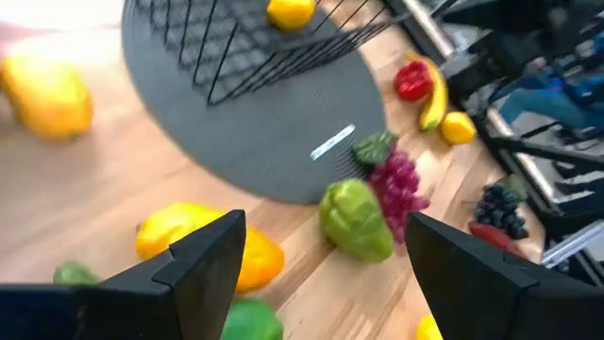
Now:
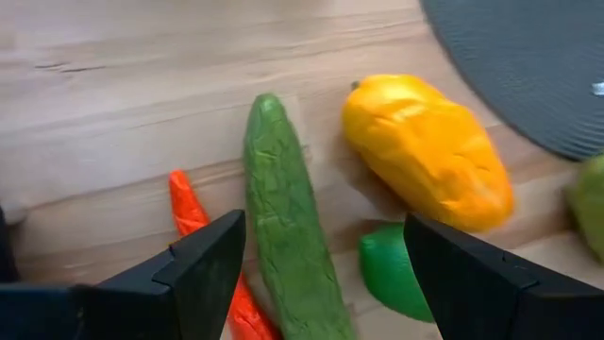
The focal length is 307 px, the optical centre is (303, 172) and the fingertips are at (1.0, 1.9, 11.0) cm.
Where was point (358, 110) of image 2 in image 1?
[144, 245]
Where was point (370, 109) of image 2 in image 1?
[152, 241]
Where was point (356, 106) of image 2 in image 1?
[142, 243]
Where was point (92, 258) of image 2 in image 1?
out of view
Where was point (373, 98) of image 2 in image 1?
[153, 232]
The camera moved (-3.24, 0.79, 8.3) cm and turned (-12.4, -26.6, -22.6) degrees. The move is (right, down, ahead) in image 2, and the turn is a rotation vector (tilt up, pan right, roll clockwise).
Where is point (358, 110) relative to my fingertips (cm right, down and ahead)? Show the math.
Same point in image 1: (144, 245)
Lens distortion: small
Corrected for the turn = (144, 245) rotated by (12.4, 26.6, 22.6) degrees = (296, 141)
Parallax in x = 296 − 358 = -62 px
Pixels from centre = 296 − 303 = -7 px
Depth = (focal length × move right − pixels from centre × move ahead) / parallax = (307 × (-3.24) − (-7) × 8.3) / (-62) = (-994.68 − (-58.1)) / (-62) = -936.58 / (-62) = 15.1 cm
Right of the camera = (x − centre x) × depth / focal length = (358 − 303) × 15.1 / 307 = 2.7 cm
Down from the camera = (y − centre y) × depth / focal length = (110 − 172) × 15.1 / 307 = -3.0 cm
From the fingertips = (right, down, depth) − fingertips = (2.7, -3.0, 15.1) − (1.0, 1.9, 11.0) = (1.7, -4.9, 4.1) cm
Would the fingertips close on that exact spot? no
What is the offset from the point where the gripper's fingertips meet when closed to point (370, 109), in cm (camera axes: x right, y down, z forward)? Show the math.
Same point in image 1: (152, 241)
Lens distortion: small
Corrected for the turn = (152, 241) rotated by (12.4, 26.6, 22.6) degrees = (303, 141)
Parallax in x = 303 − 370 = -67 px
Pixels from centre = 303 − 303 = 0 px
Depth = (focal length × move right − pixels from centre × move ahead) / parallax = (307 × (-3.24) − 0 × 8.3) / (-67) = (-994.68 − 0) / (-67) = -994.68 / (-67) = 14.8 cm
Right of the camera = (x − centre x) × depth / focal length = (370 − 303) × 14.8 / 307 = 3.2 cm
Down from the camera = (y − centre y) × depth / focal length = (109 − 172) × 14.8 / 307 = -3.0 cm
From the fingertips = (right, down, depth) − fingertips = (3.2, -3.0, 14.8) − (1.0, 1.9, 11.0) = (2.2, -4.9, 3.8) cm
Would the fingertips close on that exact spot? no
